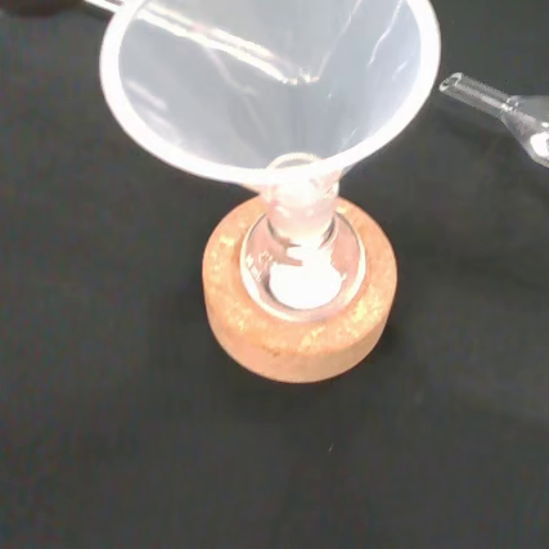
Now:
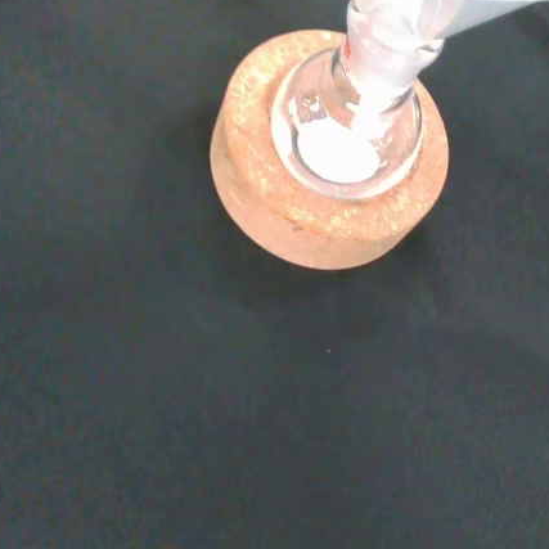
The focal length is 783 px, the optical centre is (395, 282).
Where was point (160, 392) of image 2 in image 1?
[191, 514]
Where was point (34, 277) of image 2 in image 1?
[79, 440]
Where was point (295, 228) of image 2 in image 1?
[274, 354]
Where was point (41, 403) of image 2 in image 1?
[98, 540]
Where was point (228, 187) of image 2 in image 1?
[220, 332]
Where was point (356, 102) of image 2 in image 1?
[298, 245]
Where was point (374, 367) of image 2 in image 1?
[372, 456]
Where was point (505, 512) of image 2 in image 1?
out of view
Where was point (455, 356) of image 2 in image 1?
[444, 432]
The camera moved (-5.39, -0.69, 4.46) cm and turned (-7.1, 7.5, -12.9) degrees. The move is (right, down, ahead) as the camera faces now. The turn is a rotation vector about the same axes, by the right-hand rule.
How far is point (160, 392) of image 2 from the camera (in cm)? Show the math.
Same point in image 1: (191, 514)
Lens distortion: small
With the camera's turn undone = (191, 514) rotated by (7.1, -7.5, 12.9) degrees = (47, 357)
Disparity in x = 47 - 160 = -113 px
Pixels from centre = 47 - 395 = -348 px
Depth = (focal length × move right - pixels from centre × move ahead) / disparity = (783 × (-5.39) - (-348) × 4.46) / (-113) = (-4220.37 - (-1552.08)) / (-113) = -2668.29 / (-113) = 23.6 cm
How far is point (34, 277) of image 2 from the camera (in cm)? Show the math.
Same point in image 1: (79, 440)
Lens distortion: small
With the camera's turn undone = (79, 440) rotated by (7.1, -7.5, 12.9) degrees = (-61, 259)
Disparity in x = -61 - 34 = -95 px
Pixels from centre = -61 - 395 = -456 px
Depth = (focal length × move right - pixels from centre × move ahead) / disparity = (783 × (-5.39) - (-456) × 4.46) / (-95) = (-4220.37 - (-2033.76)) / (-95) = -2186.61 / (-95) = 23.0 cm
